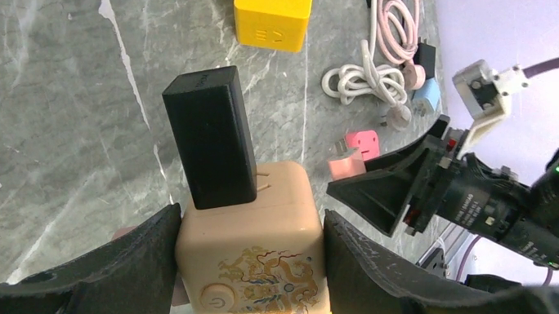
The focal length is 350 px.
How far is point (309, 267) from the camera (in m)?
0.130
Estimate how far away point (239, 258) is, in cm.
12.9
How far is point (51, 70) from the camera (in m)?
0.222
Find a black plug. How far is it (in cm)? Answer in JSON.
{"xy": [210, 134], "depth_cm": 12.7}
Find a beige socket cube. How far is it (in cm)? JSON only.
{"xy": [251, 281], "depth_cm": 13.2}
